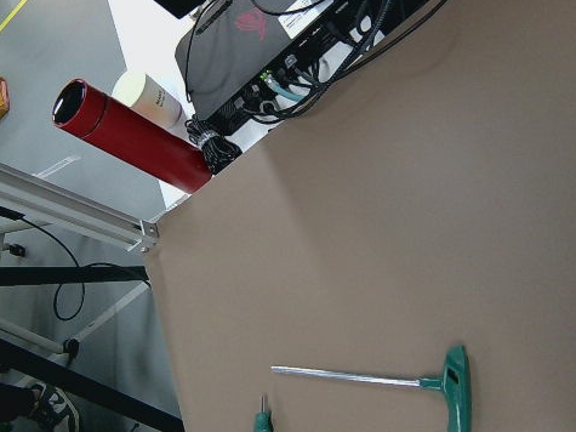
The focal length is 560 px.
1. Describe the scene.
A brown work surface holds a green-handled T-shaped tool and the tip of another green tool near the bottom edge. Beyond its far edge are a red cylindrical bottle, a white container and a dark electronic device with many black cables. On the left, a grey floor is visible along with metal frame parts and a loose cable.
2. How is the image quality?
The photo is evenly lit and reasonably clear, though a little soft and grainy.
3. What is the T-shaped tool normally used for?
Turning screws or bolts.
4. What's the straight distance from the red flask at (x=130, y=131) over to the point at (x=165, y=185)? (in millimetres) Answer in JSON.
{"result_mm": 162}
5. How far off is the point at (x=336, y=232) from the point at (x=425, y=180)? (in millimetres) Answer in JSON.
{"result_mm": 101}
